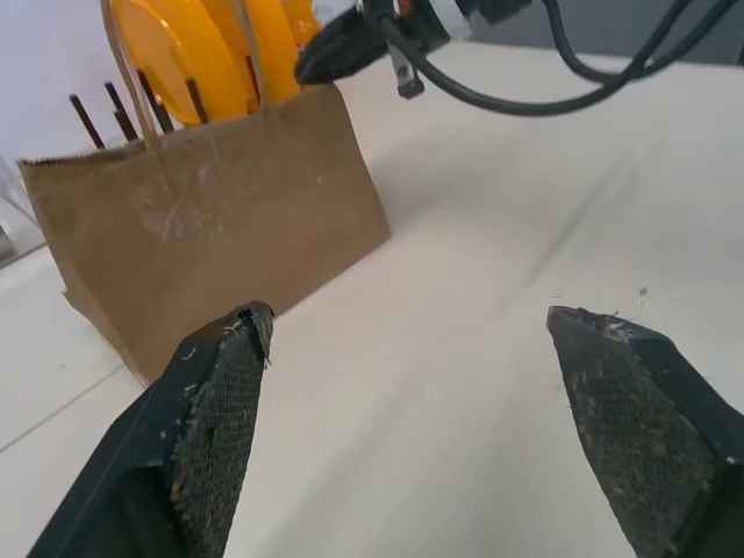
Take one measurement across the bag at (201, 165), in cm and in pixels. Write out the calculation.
Real size ≈ 19.1 cm
Endpoints: (49, 246), (339, 93)
Size in pixels = √((339 - 49)² + (246 - 93)²) = 328 px
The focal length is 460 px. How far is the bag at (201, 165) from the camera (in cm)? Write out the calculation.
Depth = focal length · real size / size in pixels = 460 · 19.1 / 328 = 26.8 cm
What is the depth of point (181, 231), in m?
0.257
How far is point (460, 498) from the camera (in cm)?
19.5
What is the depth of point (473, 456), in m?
0.210
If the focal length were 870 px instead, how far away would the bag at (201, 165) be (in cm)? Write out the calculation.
Depth = focal length · real size / size in pixels = 870 · 19.1 / 328 = 50.7 cm
